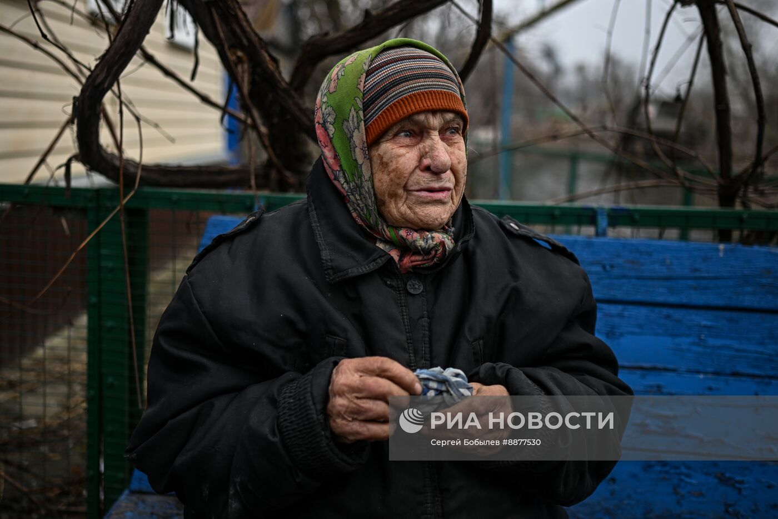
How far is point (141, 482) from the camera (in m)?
2.521
